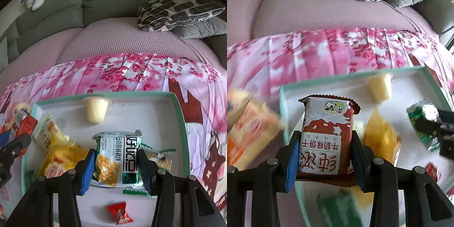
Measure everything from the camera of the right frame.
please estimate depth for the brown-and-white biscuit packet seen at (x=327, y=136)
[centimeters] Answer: About 9.9 centimeters.
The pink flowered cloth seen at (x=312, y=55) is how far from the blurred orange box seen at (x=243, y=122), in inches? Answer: About 7.0 inches.
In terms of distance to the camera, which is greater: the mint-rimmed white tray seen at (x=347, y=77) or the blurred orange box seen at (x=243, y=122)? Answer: The mint-rimmed white tray.
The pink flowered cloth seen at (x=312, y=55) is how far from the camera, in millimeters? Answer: About 259 millimeters.
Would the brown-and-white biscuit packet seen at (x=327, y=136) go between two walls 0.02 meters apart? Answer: No.
